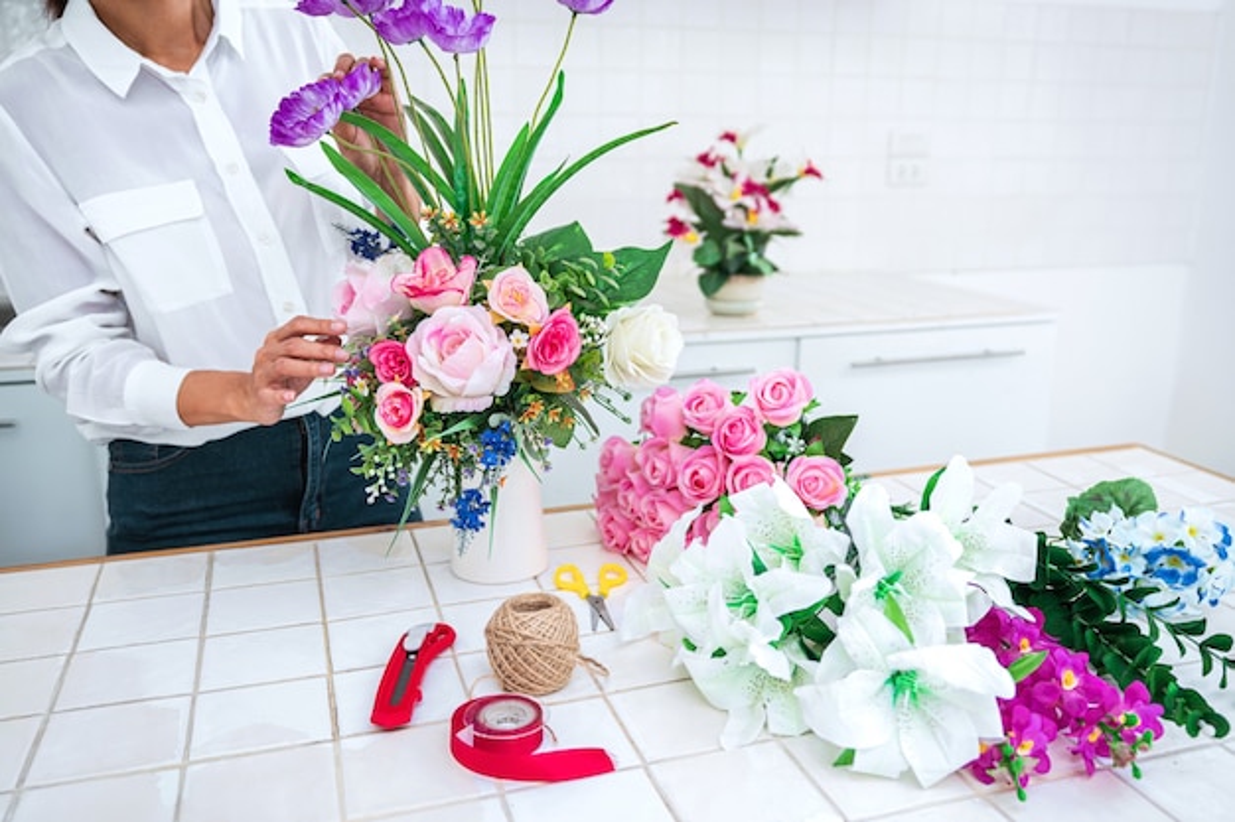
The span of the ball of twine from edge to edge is 8 cm.
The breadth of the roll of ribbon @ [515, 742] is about 7 cm.
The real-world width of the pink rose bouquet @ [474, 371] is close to 31 cm.
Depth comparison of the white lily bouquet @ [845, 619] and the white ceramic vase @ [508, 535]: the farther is the white ceramic vase.
